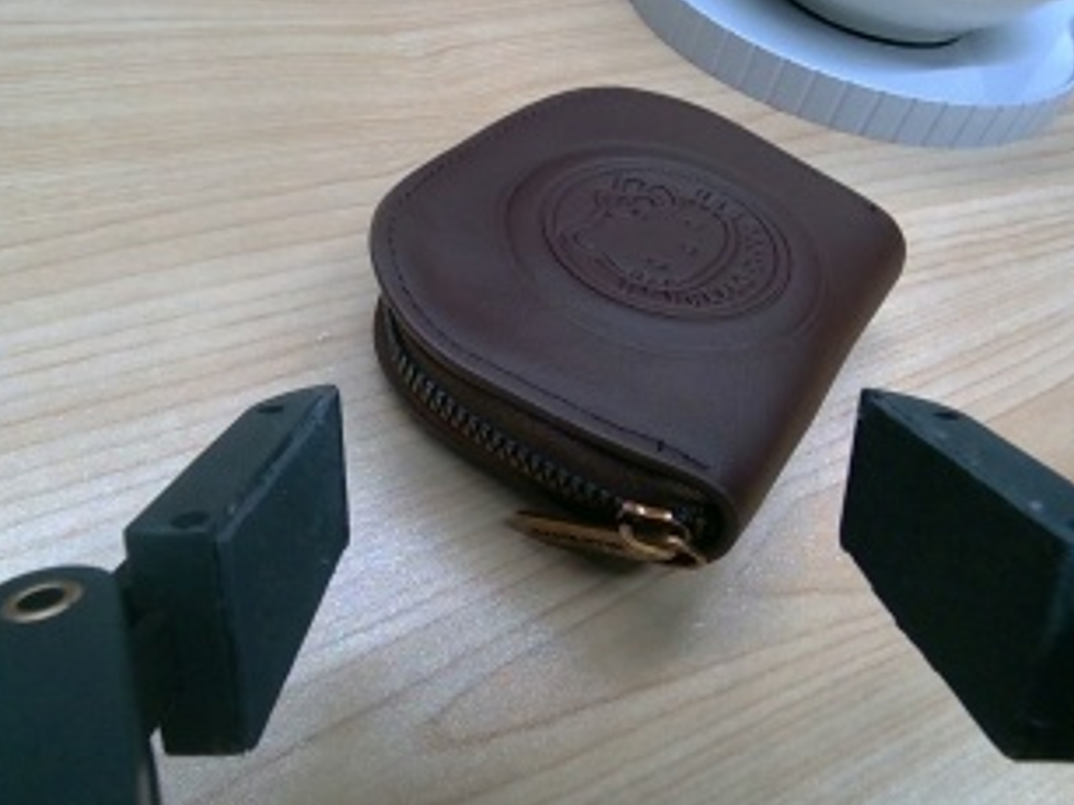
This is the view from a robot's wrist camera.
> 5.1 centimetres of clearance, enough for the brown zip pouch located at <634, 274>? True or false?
false
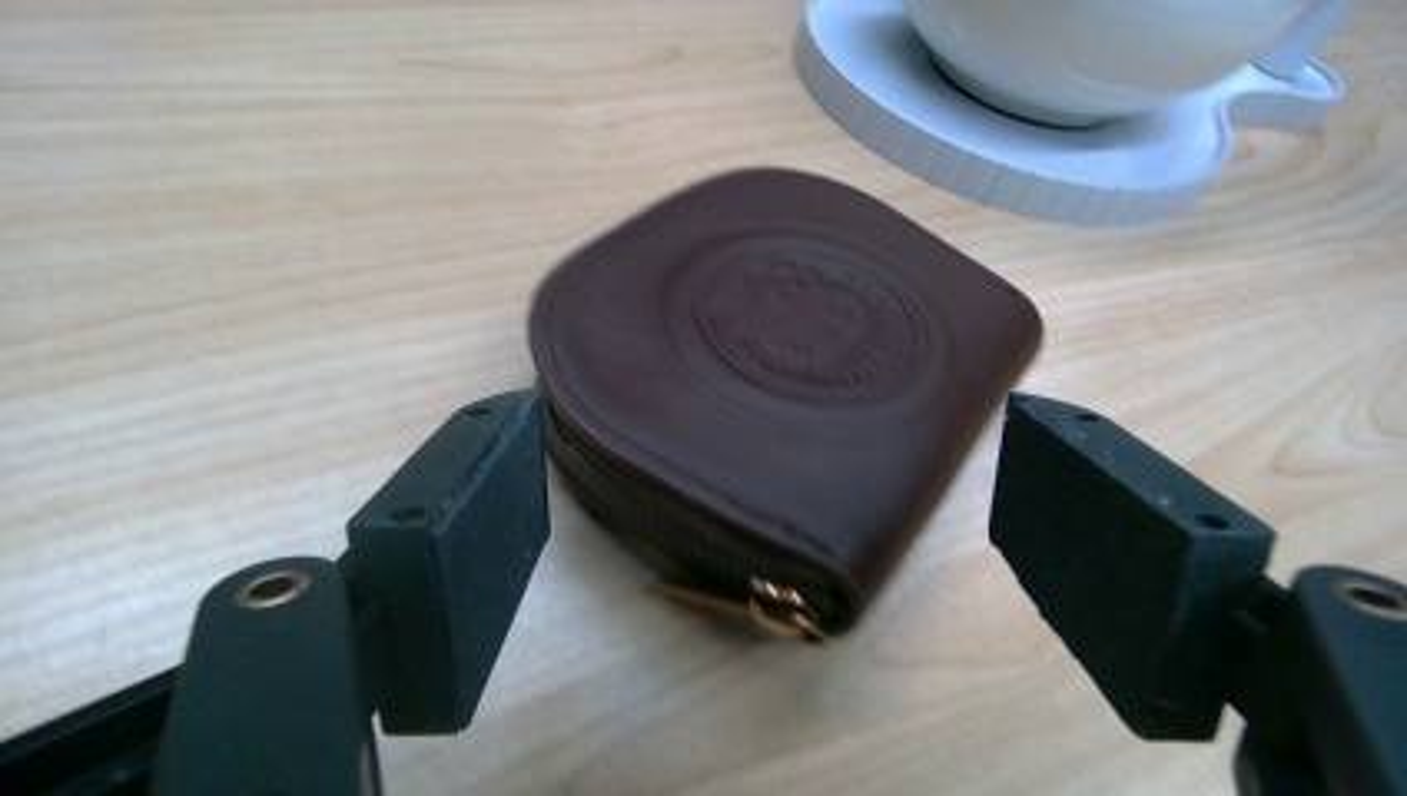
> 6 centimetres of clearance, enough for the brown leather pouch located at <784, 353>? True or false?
false
